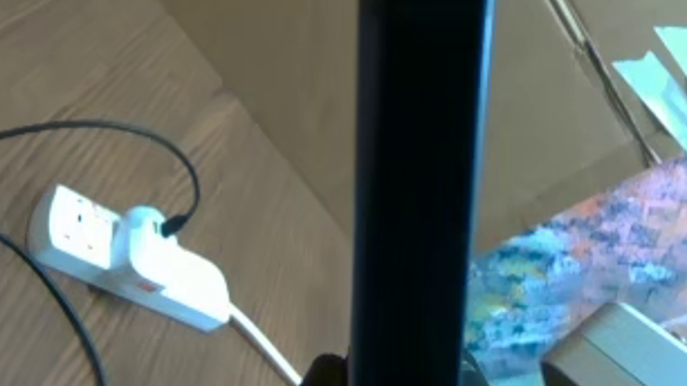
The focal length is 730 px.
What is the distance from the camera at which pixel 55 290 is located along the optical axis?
0.56 meters

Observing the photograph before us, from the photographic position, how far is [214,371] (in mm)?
676

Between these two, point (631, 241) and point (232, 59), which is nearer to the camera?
point (232, 59)

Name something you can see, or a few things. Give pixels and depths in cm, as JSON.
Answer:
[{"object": "phone", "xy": [429, 66], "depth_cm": 5.5}, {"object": "socket", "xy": [133, 256], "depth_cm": 57.5}]

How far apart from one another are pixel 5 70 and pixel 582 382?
1.962 feet

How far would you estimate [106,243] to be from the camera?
0.59 meters

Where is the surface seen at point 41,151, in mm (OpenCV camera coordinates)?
(-253, -36, 619)

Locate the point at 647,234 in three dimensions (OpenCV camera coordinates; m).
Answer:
(0.461, 0.062, 1.097)

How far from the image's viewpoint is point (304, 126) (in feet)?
3.36

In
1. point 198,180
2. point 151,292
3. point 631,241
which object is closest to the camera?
point 151,292

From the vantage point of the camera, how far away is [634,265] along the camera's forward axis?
1127 mm

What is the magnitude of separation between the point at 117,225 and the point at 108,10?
0.33 meters

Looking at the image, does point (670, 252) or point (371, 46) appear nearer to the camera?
point (371, 46)

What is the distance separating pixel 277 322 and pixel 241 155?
230 millimetres

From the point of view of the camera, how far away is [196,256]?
0.69 meters

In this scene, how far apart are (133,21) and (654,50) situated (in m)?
0.67

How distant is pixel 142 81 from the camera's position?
0.81m

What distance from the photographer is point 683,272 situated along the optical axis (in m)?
1.13
